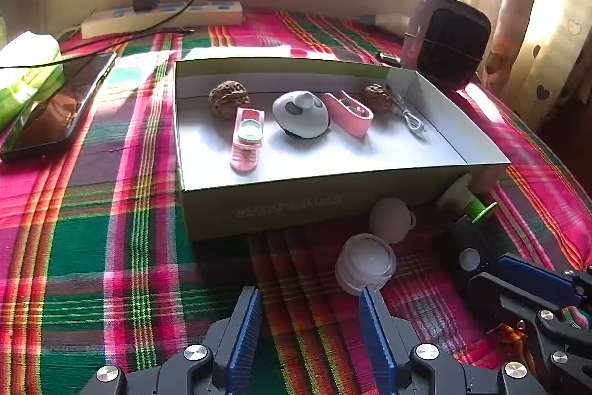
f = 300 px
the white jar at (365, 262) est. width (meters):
0.027
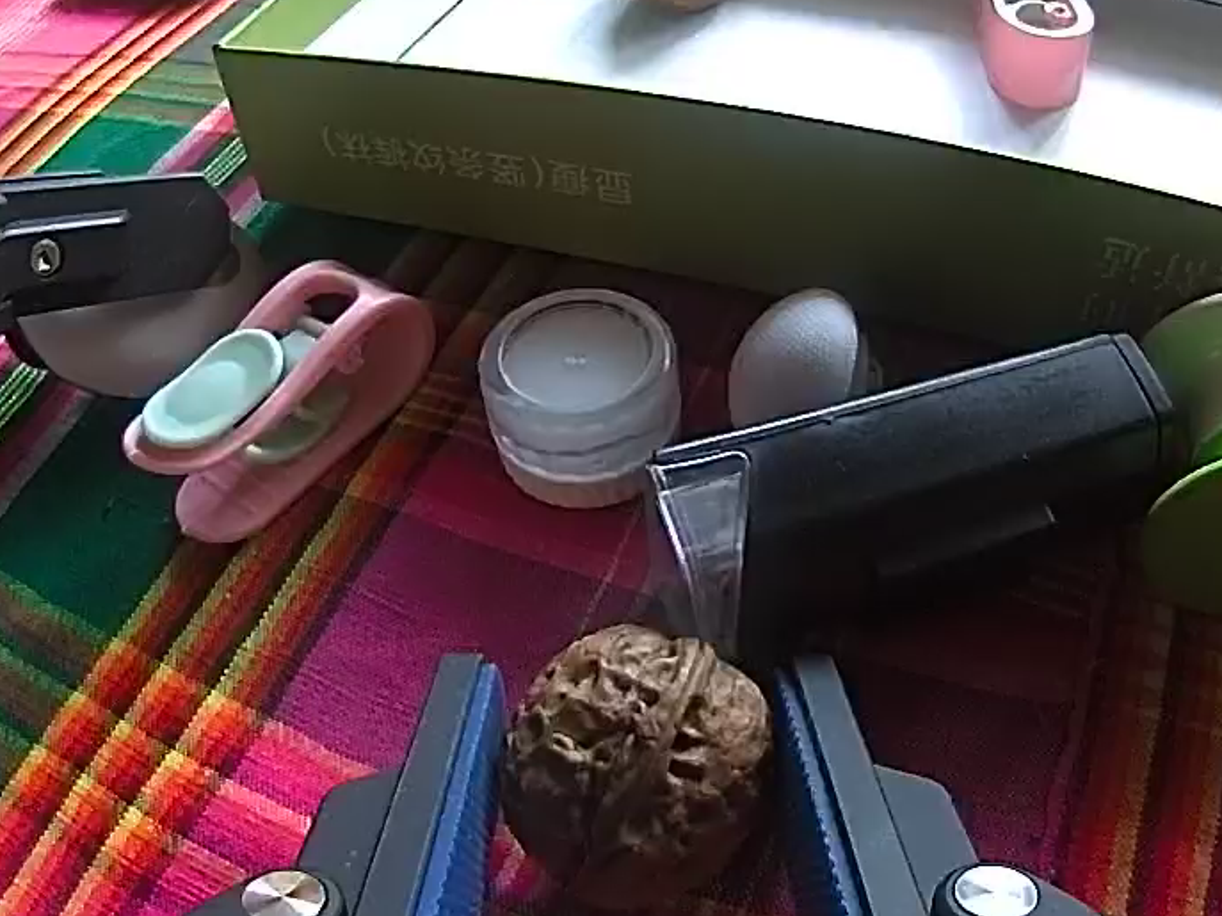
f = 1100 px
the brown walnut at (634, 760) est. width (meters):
0.028
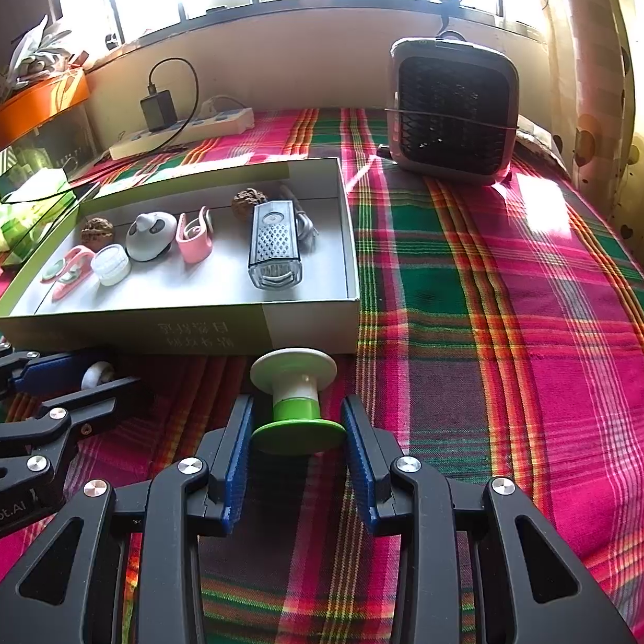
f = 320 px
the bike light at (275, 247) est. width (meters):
0.026
